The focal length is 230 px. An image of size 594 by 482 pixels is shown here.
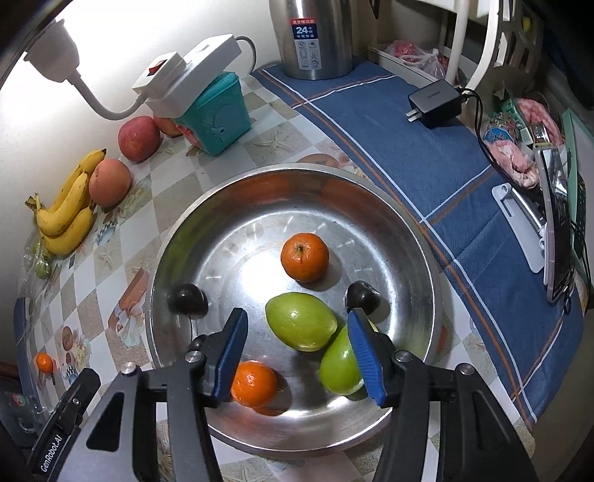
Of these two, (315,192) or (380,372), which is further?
(315,192)

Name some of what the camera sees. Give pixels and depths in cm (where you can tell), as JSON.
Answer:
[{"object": "tangerine", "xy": [304, 256], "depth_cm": 16.0}, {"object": "steel bowl", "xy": [420, 260], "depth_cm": 14.7}, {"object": "green fruit", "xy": [301, 321], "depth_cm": 14.1}, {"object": "kettle", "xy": [312, 37]}, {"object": "teal box", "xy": [219, 115], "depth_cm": 20.7}, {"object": "blue cloth", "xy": [390, 122], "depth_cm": 23.4}]

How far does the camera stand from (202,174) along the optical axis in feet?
0.80

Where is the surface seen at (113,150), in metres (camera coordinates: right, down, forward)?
(-0.329, -0.189, 0.280)

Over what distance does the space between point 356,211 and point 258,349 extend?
0.14 m

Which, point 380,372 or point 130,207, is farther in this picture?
point 130,207

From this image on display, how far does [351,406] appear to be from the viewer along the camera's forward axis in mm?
139

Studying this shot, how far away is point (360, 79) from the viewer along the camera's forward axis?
0.909ft

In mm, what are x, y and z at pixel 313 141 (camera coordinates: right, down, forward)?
(20, -129, 234)

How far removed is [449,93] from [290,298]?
0.30 meters

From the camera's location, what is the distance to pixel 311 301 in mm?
148

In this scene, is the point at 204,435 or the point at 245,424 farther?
the point at 245,424

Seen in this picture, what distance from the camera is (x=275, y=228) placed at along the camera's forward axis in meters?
0.20

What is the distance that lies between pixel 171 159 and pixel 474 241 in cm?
38.1

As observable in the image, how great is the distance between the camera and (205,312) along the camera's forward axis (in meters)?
0.19

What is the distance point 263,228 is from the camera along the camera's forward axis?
0.20 m

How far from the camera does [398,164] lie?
211 mm

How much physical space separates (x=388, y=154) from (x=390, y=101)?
11.8 centimetres
